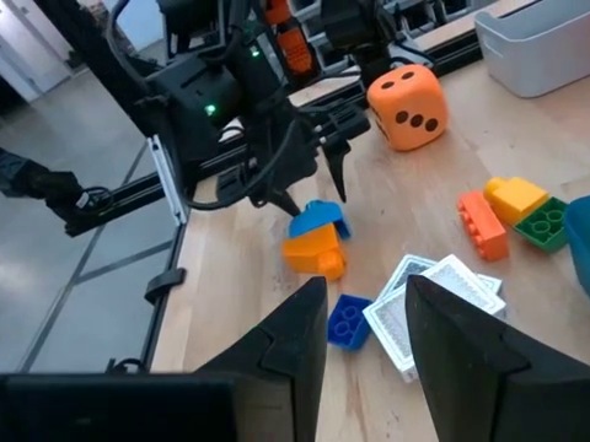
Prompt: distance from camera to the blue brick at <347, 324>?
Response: The depth is 34.5 centimeters.

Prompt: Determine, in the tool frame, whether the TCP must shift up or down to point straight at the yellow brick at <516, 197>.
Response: Shift down.

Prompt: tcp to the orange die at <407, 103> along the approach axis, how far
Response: 39.7 centimeters along the approach axis.

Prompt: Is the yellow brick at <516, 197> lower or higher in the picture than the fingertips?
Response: The yellow brick at <516, 197> is higher in the picture.

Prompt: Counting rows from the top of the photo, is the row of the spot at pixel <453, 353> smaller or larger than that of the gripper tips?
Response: The row number is larger for the spot at pixel <453, 353>.

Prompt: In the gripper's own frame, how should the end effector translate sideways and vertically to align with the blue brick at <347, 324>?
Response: It's 0.7 centimeters to the right and 14.8 centimeters down in the gripper's frame.

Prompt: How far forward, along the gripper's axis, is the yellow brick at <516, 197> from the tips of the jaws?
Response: About 24.5 centimeters, forward only.

